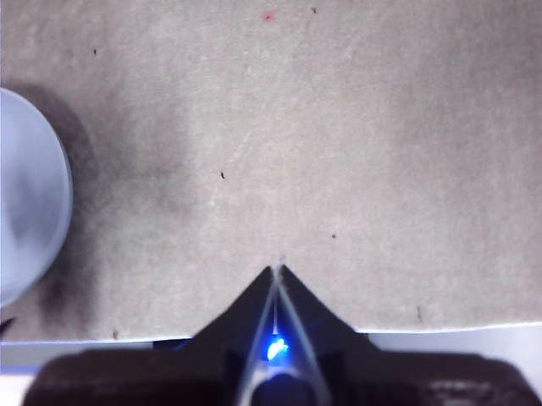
With respect to the gripper, is the blue plate at (25, 203) located on the left or on the right? left
Estimate how much forward motion is left before the fingertips draw even with the blue plate at (25, 203). Use centimeters. Round it. Say it as you would aloud. twenty-one centimetres
